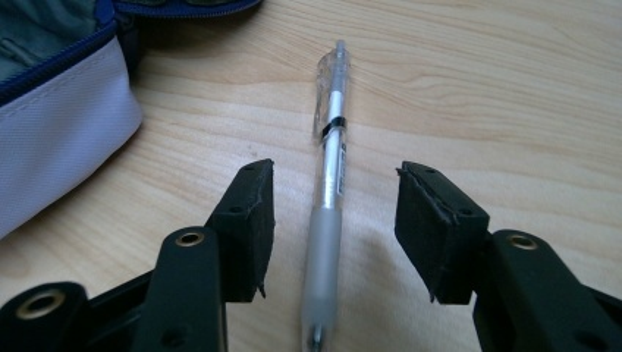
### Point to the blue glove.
No blue glove in view, so I can't say.

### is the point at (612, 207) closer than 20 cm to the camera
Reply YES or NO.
YES

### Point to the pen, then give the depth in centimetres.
(332, 125), 13.4 cm

